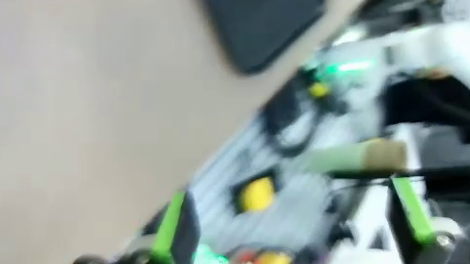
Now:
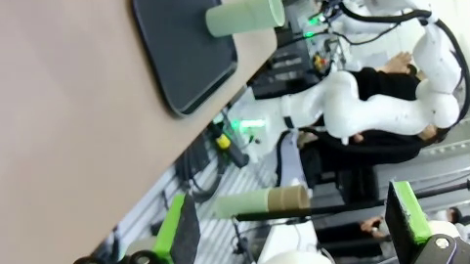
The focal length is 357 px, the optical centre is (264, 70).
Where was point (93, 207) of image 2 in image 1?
[138, 187]
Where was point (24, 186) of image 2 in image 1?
[54, 172]
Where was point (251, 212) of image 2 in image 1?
[344, 170]
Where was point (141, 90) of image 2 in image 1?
[200, 48]
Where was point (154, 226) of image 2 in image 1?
[235, 187]
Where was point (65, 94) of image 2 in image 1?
[100, 66]
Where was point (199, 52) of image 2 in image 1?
out of view
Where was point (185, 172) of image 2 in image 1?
[272, 126]
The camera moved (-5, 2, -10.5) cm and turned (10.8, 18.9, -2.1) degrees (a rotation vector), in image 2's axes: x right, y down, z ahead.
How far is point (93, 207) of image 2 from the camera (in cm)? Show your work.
Match in image 1: (138, 187)
Lens distortion: too large to triangulate
Depth: about 39.0 cm
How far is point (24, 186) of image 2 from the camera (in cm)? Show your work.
Match in image 1: (54, 172)
Lens distortion: too large to triangulate
Depth: about 30.6 cm
